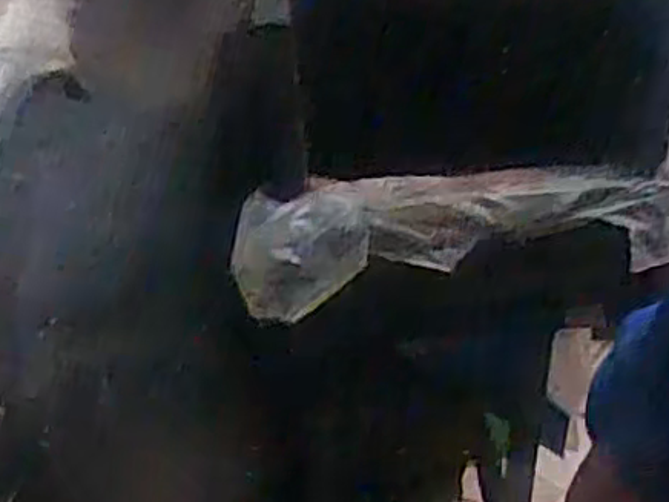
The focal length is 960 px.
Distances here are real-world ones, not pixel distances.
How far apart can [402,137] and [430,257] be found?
0.25 metres

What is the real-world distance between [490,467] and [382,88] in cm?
58.6

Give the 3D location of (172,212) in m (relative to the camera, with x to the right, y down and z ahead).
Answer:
(-0.197, -0.047, 1.163)

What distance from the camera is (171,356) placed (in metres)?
1.20

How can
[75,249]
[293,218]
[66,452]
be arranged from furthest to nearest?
[66,452]
[75,249]
[293,218]

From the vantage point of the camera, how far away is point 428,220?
88.7cm

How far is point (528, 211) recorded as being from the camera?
0.89 m

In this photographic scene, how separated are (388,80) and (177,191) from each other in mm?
299

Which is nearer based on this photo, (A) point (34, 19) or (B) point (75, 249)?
(B) point (75, 249)

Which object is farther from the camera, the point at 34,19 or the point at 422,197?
the point at 34,19

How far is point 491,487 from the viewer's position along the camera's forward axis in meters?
1.35

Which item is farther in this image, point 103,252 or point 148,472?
point 148,472

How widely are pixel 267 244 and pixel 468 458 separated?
59.1 centimetres

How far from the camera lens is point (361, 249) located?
88.8cm

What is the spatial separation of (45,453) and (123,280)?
257 mm

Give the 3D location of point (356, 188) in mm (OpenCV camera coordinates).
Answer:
(20, -58, 881)

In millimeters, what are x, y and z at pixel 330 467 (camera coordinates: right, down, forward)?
(-5, 298, 1322)

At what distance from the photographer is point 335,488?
4.380 feet

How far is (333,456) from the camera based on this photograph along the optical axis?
131.4cm

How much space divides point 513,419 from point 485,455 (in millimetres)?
79

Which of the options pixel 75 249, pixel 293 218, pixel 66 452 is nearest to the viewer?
pixel 293 218

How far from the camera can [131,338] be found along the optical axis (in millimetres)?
1181

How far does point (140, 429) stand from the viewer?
123.5 cm
